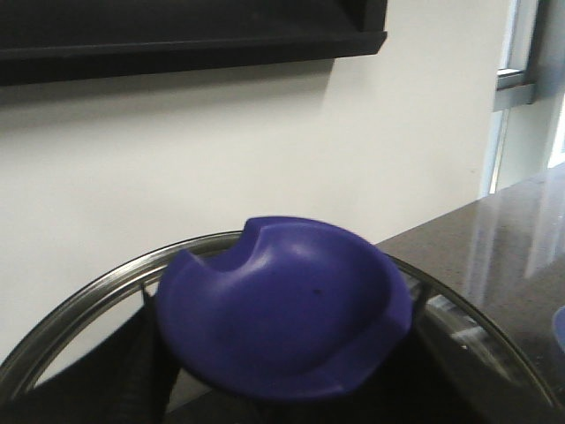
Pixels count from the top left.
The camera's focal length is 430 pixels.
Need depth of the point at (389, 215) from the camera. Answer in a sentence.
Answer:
Along the camera's viewing axis, the point at (389, 215) is 681 mm out.
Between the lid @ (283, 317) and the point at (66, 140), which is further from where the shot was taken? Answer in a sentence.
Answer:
In this photo, of the point at (66, 140) and the lid @ (283, 317), the more distant one is the point at (66, 140).
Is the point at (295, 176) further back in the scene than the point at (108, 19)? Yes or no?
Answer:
yes
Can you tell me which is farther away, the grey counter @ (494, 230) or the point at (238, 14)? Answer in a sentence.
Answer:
Of the grey counter @ (494, 230) and the point at (238, 14), the one with the larger depth is the grey counter @ (494, 230).
